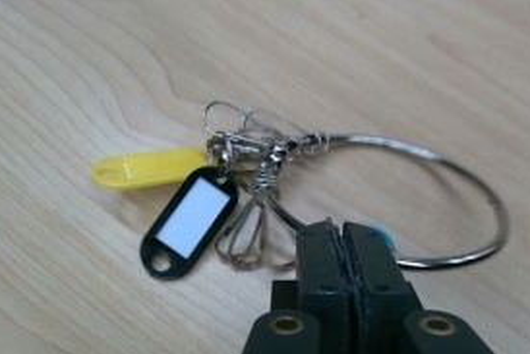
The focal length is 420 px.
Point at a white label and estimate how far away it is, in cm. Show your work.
Location: (192, 217)
Edges: (170, 248), (213, 188)
Span in the image = sqrt((213 - 170)^2 + (248 - 188)^2) = 74 px
Actual span: about 2.8 cm
Depth = focal length * actual span / span in the image = 420 * 2.8 / 74 = 15.9 cm
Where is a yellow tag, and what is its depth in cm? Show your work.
Location: (159, 167)
Edges: (91, 177), (206, 161)
Span in the image = sqrt((206 - 91)^2 + (177 - 161)^2) = 116 px
Actual span: about 4.4 cm
Depth = focal length * actual span / span in the image = 420 * 4.4 / 116 = 15.9 cm
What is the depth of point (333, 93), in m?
0.193
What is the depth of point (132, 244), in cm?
16.3
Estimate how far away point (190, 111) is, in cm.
18.8
